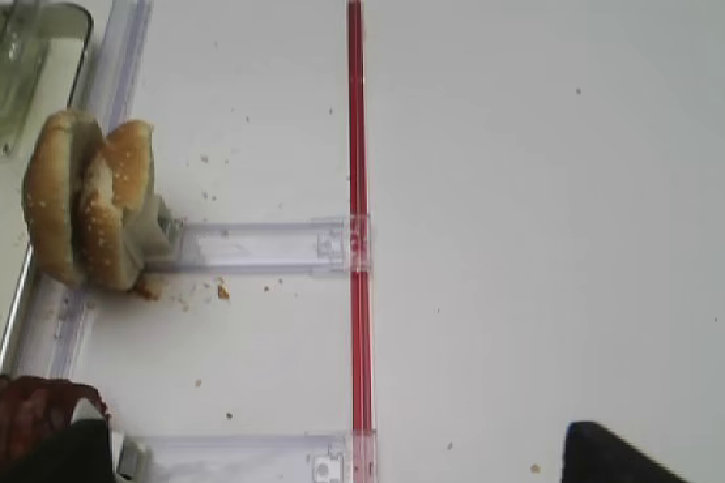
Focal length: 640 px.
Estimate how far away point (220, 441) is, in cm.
32.8
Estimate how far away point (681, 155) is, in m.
0.413
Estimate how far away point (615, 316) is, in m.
0.358
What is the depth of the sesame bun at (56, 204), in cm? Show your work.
Actual size: about 7.9 cm
Edges: (47, 273), (69, 110)
Apparent size = sqrt((69 - 47)^2 + (273 - 110)^2) = 164 px
Depth = focal length * actual size / apparent size = 640 * 7.9 / 164 = 30.8 cm
